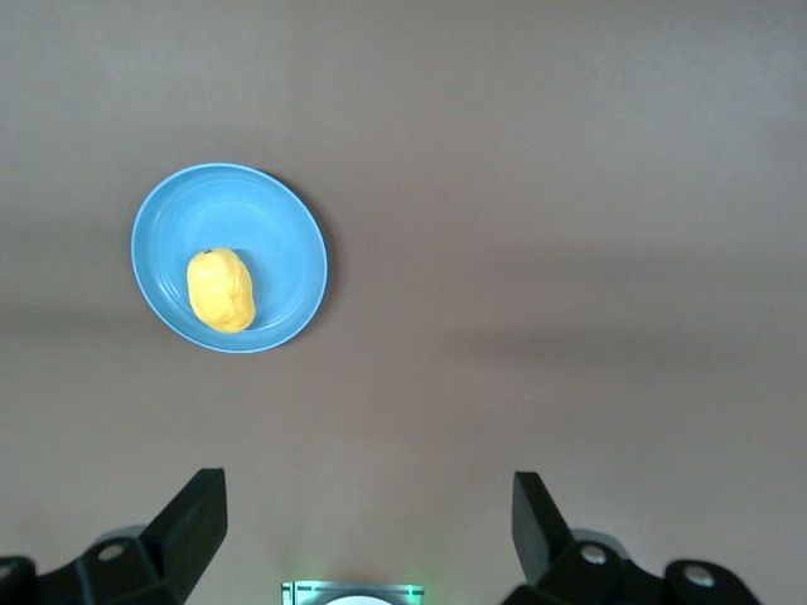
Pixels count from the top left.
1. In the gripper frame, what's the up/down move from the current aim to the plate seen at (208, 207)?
11.9 centimetres up.
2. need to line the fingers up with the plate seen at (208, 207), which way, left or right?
Left.
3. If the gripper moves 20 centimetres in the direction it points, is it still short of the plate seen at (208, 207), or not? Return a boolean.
True
